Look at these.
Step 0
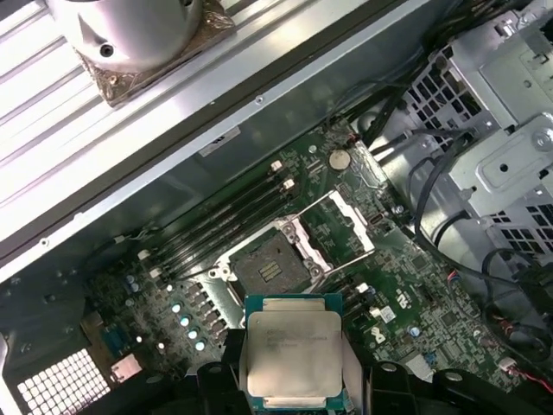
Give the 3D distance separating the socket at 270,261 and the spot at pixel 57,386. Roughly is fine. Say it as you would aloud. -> nineteen centimetres
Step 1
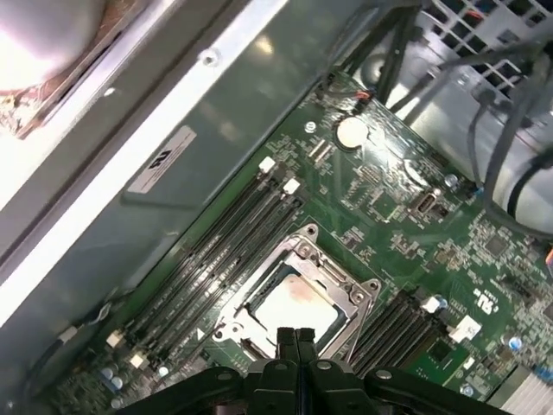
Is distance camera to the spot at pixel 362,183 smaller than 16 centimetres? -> no
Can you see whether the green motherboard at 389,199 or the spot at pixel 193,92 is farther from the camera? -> the green motherboard at 389,199
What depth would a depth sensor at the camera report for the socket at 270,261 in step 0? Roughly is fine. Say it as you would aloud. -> thirty-two centimetres
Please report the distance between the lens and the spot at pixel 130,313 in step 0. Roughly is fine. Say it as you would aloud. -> thirty-two centimetres
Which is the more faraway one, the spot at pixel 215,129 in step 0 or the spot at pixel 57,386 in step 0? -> the spot at pixel 57,386 in step 0
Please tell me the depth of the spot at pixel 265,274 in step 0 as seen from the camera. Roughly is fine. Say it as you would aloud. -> thirty-two centimetres
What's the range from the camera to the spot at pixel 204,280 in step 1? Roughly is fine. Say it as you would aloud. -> twenty-three centimetres
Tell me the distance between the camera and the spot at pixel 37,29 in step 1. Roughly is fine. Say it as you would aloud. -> twenty-three centimetres
